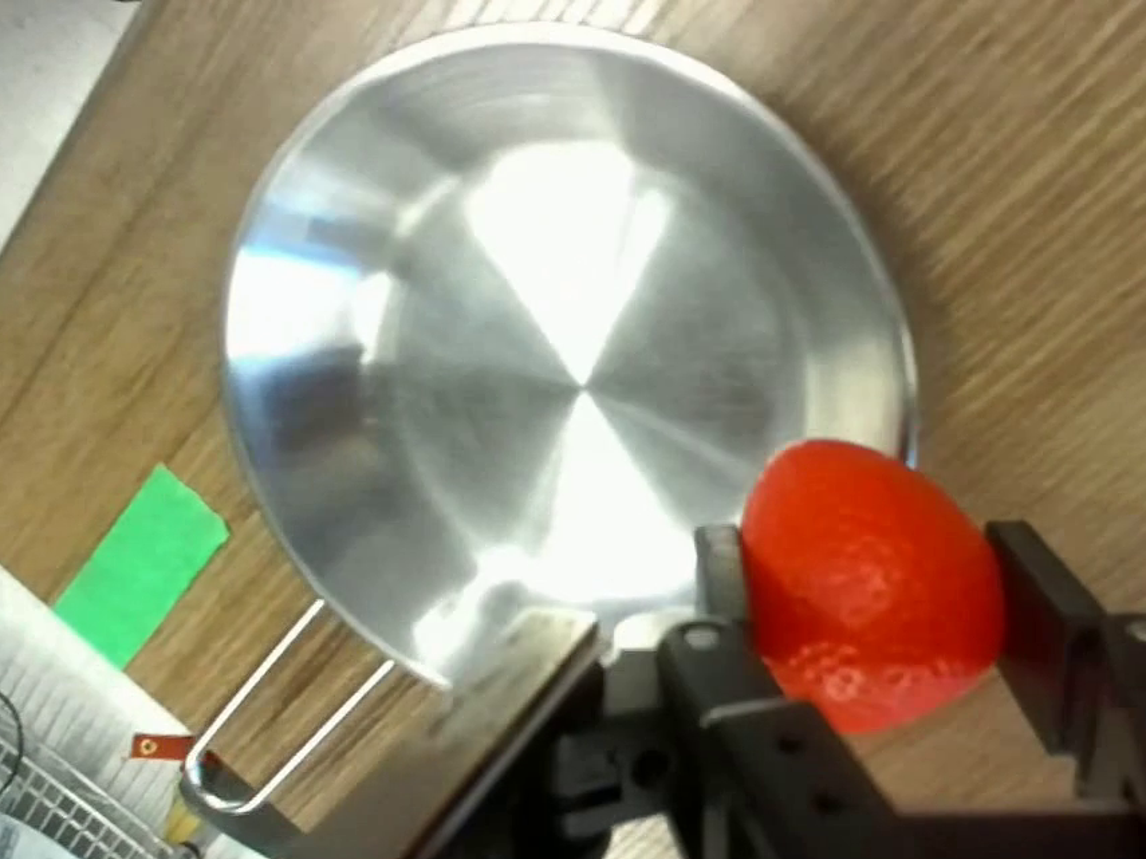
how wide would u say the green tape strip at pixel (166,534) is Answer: 2.4 cm
